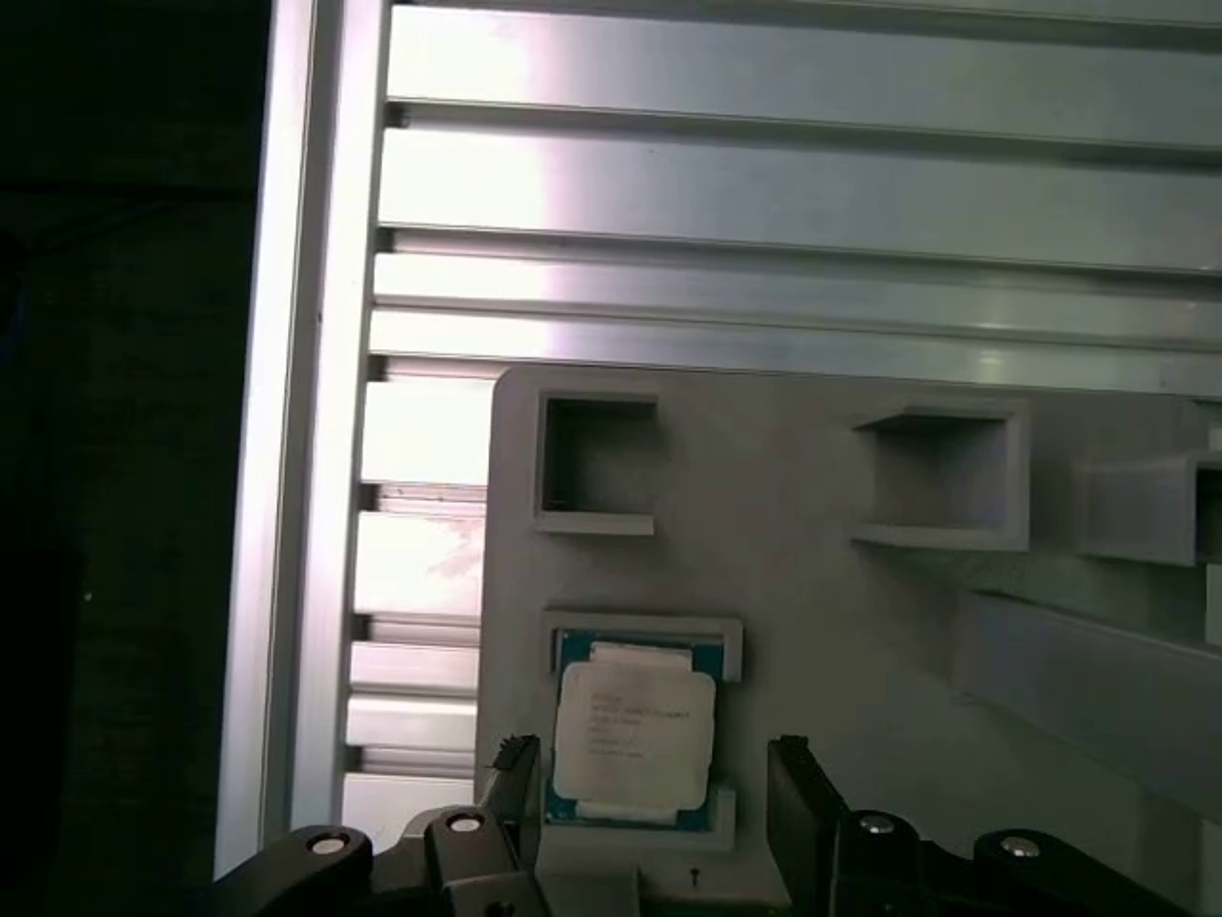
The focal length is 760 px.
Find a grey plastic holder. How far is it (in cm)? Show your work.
Location: (1152, 511)
Opposite edges: (1148, 459), (1148, 560)
Size in pixels = 560 - 459 = 101 px
Real size ≈ 2.7 cm
Distance from the camera = focal length * real size / size in pixels = 760 * 2.7 / 101 = 20.3 cm
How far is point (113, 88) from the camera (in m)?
1.077
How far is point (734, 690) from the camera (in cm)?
22.5
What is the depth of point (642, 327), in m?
0.235
